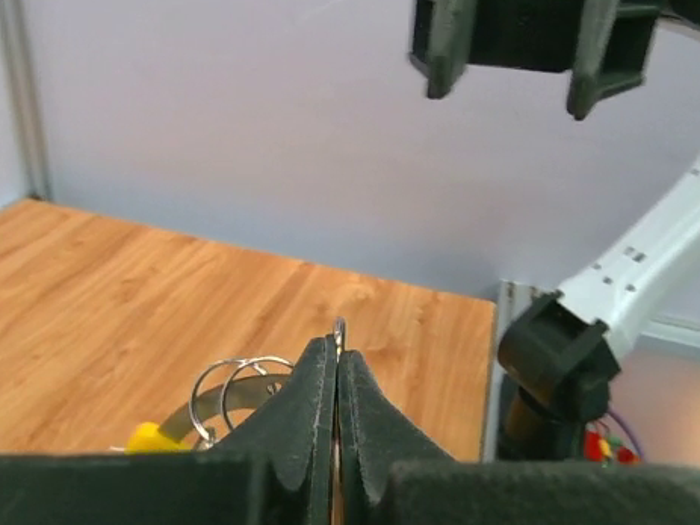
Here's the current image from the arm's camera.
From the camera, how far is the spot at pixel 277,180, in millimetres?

I'd estimate 832 mm.

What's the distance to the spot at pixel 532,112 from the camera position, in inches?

Around 27.9 in.

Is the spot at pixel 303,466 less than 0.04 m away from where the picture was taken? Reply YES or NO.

NO

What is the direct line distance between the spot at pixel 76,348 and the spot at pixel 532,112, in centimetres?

57.6 cm or so.

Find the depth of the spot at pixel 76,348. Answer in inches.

The spot at pixel 76,348 sits about 23.6 in away.

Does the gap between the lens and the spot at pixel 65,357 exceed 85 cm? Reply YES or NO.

NO

